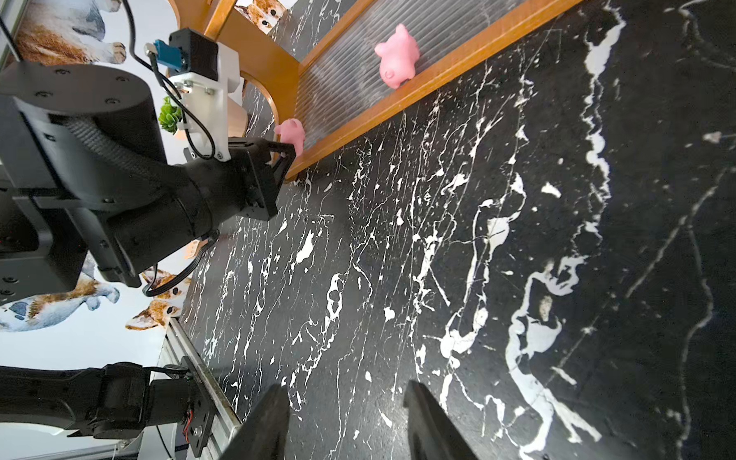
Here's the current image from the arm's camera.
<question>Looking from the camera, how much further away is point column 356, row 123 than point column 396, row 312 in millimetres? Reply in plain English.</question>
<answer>72 mm.</answer>
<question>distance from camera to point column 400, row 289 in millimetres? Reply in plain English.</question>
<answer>Somewhere near 226 mm.</answer>
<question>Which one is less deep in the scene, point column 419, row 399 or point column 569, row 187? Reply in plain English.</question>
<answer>It's point column 419, row 399.</answer>
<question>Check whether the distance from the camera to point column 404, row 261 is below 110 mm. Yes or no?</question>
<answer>No</answer>
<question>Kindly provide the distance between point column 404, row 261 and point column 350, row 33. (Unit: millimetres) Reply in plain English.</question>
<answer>roughly 311 mm</answer>
